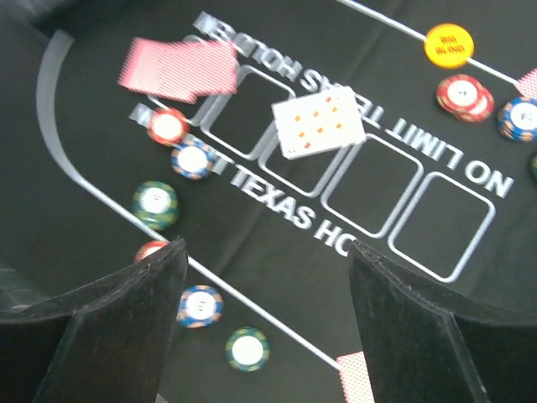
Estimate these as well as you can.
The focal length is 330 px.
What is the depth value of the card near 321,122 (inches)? 14.1
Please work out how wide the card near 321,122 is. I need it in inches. 3.5
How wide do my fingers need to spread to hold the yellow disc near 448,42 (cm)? 5.0
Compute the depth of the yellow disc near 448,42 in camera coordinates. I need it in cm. 35.2
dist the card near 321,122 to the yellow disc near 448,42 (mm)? 162
